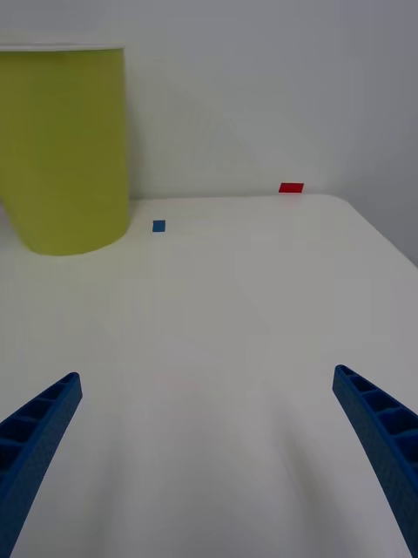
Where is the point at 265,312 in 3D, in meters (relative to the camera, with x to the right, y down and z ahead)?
(0.061, 0.035, 0.365)

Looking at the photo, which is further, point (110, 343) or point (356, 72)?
point (356, 72)

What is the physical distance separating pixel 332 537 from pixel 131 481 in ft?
0.426

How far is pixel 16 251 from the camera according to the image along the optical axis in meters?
0.458

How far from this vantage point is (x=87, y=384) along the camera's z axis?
11.37 inches

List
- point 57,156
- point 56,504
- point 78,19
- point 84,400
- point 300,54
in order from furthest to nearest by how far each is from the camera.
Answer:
1. point 300,54
2. point 78,19
3. point 57,156
4. point 84,400
5. point 56,504

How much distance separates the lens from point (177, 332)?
13.35 inches

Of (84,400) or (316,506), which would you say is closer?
(316,506)

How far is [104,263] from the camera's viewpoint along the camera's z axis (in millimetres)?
437

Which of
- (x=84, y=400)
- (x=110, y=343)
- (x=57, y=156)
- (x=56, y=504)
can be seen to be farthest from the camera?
(x=57, y=156)

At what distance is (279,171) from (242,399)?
0.451 metres

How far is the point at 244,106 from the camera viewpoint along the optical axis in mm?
532

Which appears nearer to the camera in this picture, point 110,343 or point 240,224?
point 110,343

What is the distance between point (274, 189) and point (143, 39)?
12.37 inches

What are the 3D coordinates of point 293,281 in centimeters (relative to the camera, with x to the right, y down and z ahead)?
(10.4, 0.1, 41.2)

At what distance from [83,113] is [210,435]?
0.338 metres

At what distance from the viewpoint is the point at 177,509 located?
214mm

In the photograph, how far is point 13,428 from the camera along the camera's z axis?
0.117 meters

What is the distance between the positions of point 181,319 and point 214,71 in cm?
37.6

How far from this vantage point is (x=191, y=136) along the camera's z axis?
0.551m

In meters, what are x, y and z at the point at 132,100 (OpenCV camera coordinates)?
(-0.112, -0.268, 0.507)

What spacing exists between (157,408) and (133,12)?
48.6 cm

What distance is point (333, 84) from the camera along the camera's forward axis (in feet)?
1.714
